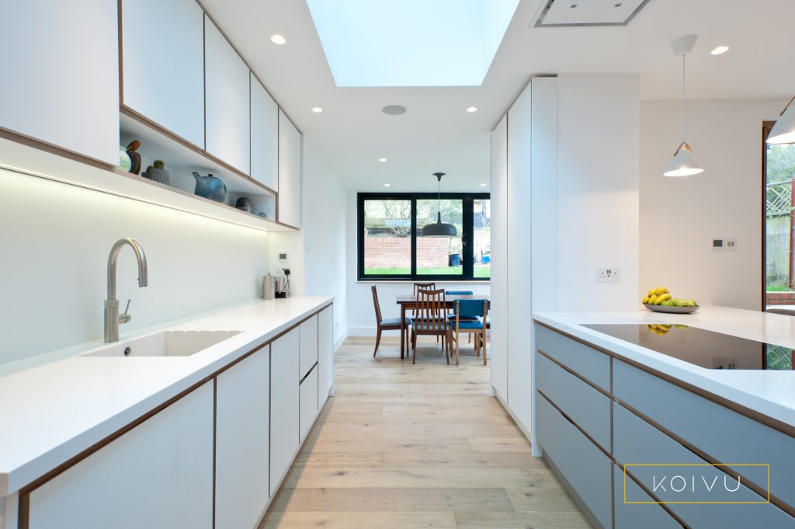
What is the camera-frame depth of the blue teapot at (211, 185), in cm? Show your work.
Opposite edges: (193, 172), (225, 202)
True size across the line of sight ≈ 23.6 cm
Apparent size = √((225 − 193)² + (202 − 172)²) = 44 px
Focal length ≈ 360 px
Distance from the camera = focal length × true size ÷ apparent size = 360 × 23.6 ÷ 44 = 193.1 cm
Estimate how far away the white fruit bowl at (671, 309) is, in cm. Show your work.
Opposite edges: (645, 307), (698, 309)
True size across the line of sight ≈ 33.1 cm
Apparent size = √((698 − 645)² + (309 − 307)²) = 53 px
Distance from the camera = focal length × true size ÷ apparent size = 360 × 33.1 ÷ 53 = 224.8 cm
